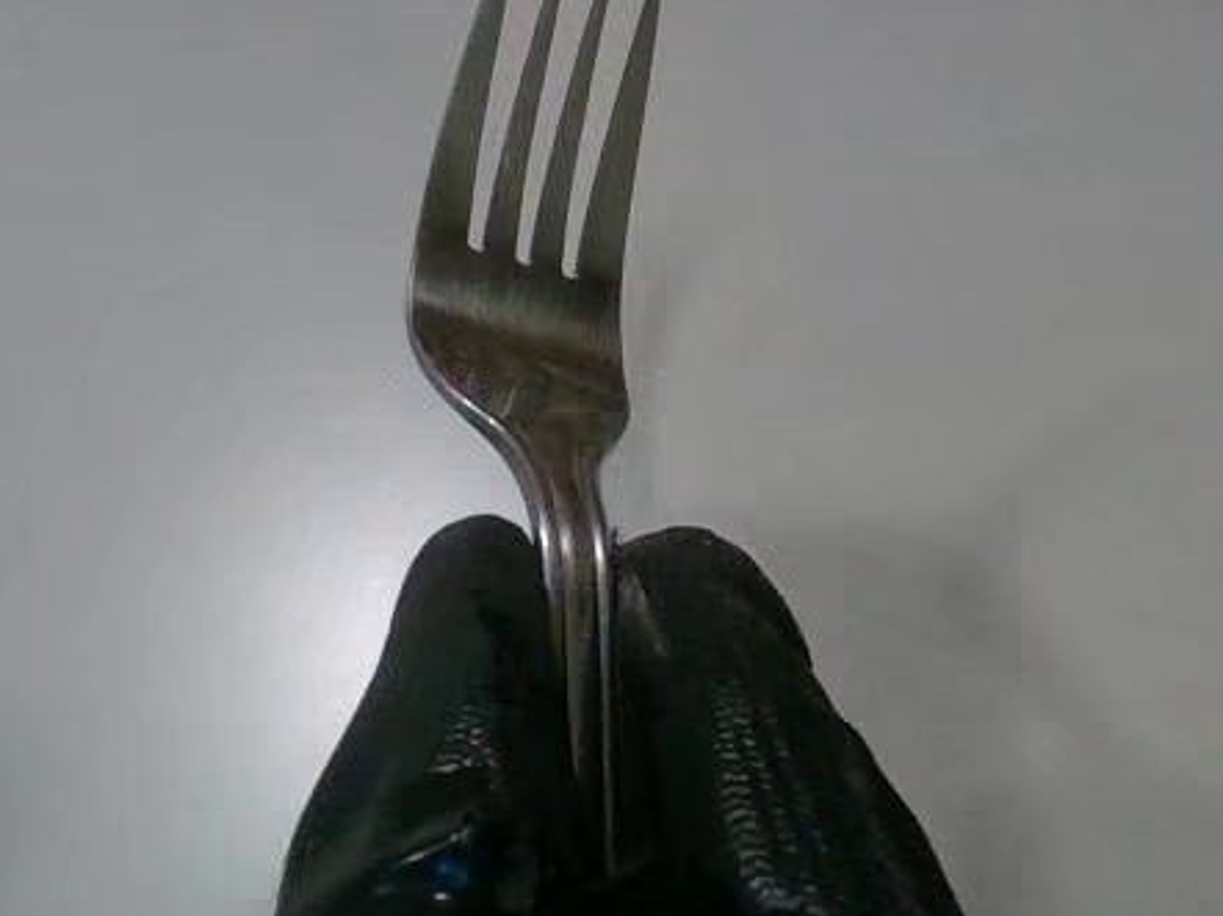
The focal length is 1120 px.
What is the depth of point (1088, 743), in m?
0.13
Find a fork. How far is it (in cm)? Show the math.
Position in the image: (518, 336)
Endpoints: (437, 389), (627, 398)
Size in pixels = √((627 − 437)² + (398 − 389)²) = 190 px
Actual size ≈ 2.0 cm
Depth = focal length × actual size ÷ size in pixels = 1120 × 2.0 ÷ 190 = 11.8 cm
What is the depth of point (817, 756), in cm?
6.7
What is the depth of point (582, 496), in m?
0.11
